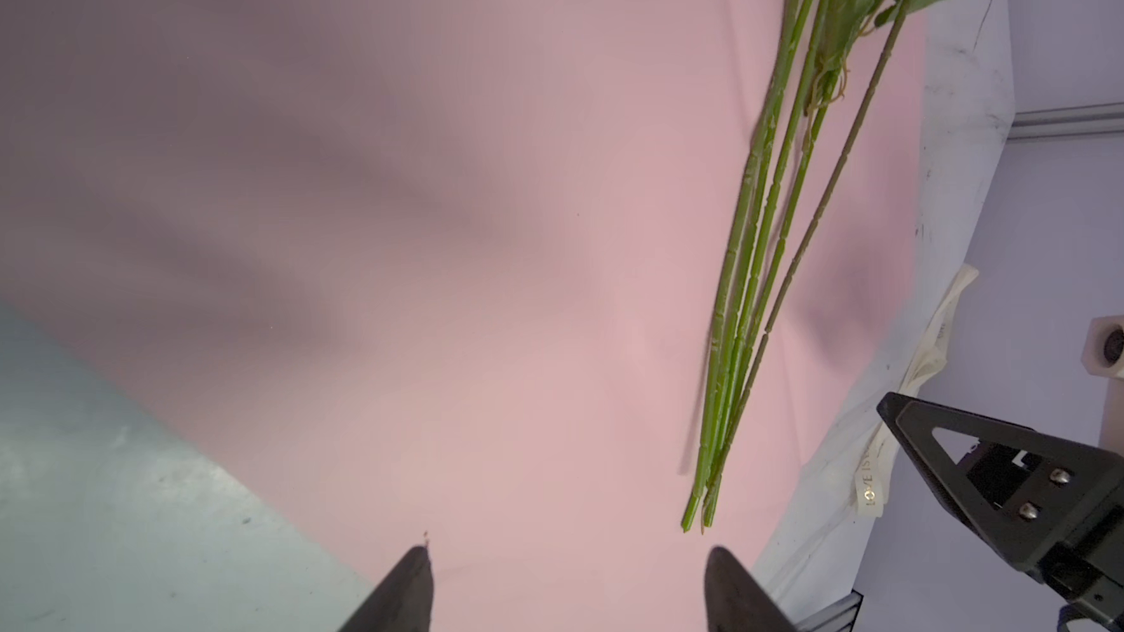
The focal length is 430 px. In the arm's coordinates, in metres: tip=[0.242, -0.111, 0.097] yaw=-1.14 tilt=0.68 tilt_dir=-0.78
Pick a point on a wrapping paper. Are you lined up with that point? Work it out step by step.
Wrapping paper: at (357, 192)
Going straight down, the gripper lands at: (431, 431)
Error right in the picture ≈ -0.017 m
Error up in the picture ≈ 0.078 m
Picture right, in the arm's axes = (cos(yaw), sin(yaw)) = (cos(-1.14), sin(-1.14)) = (0.418, -0.909)
Picture up, in the arm's axes = (-sin(yaw), cos(yaw)) = (0.909, 0.418)
Move = error right · picture right + error up · picture up = -0.017 · (0.418, -0.909) + 0.078 · (0.909, 0.418) = (0.064, 0.048) m
Target = tip + move = (0.242, -0.111) + (0.064, 0.048) = (0.306, -0.063) m
Length of the move = √(0.064² + 0.048²) = 0.080 m
Lined up (within 0.02 m)? 0.080 ≥ 0.02, so no
